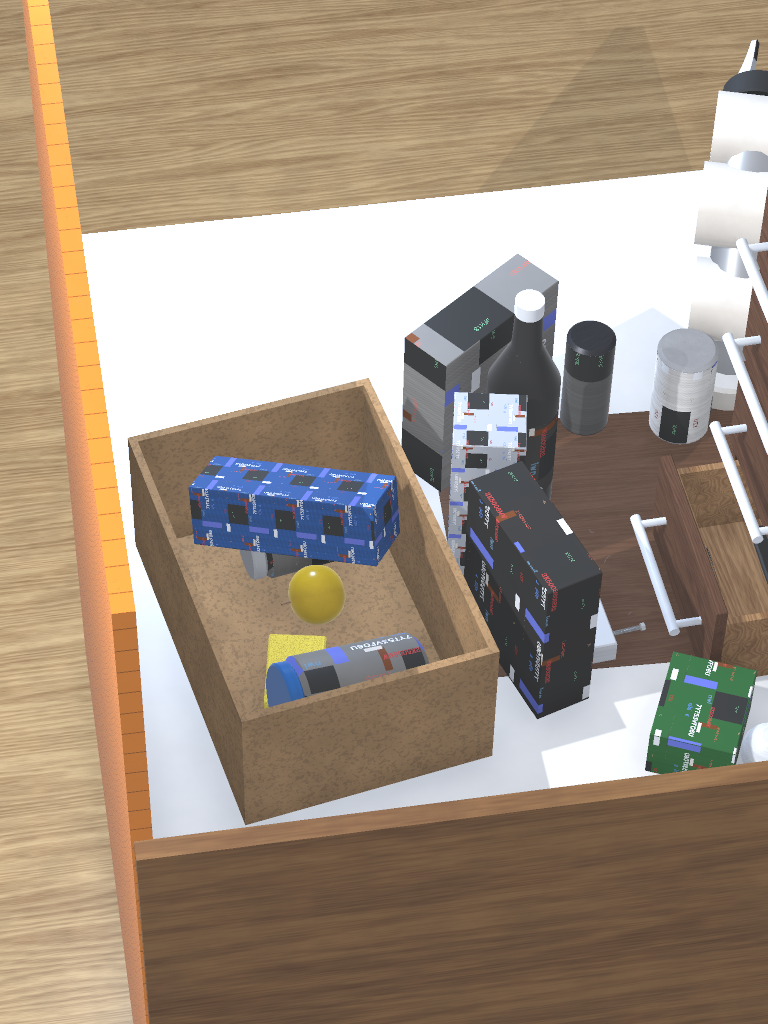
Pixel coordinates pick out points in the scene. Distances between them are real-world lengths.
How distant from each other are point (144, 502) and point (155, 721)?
223mm

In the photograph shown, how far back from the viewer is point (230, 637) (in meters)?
3.119

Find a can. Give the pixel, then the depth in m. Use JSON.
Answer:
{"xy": [683, 385], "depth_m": 3.230}

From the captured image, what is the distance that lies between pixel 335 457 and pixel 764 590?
1.549 feet

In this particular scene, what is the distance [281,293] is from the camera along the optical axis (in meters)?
3.448

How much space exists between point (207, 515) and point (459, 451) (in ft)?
0.859

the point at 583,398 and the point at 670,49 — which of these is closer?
the point at 583,398

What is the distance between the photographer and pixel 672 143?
15.734ft

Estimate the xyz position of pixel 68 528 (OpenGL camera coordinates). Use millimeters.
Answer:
(-445, -23, -4257)

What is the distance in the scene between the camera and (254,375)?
3.364 metres

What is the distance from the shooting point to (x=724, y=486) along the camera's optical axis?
3.168 m

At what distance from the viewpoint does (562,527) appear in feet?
9.710

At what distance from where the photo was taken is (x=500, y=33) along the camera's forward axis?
195.38 inches

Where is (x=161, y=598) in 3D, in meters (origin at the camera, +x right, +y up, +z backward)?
(-0.230, -0.089, -3.122)

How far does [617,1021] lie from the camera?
2.935 meters

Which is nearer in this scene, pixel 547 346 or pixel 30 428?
pixel 547 346

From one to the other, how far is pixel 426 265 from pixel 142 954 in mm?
976

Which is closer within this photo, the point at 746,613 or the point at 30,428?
the point at 746,613
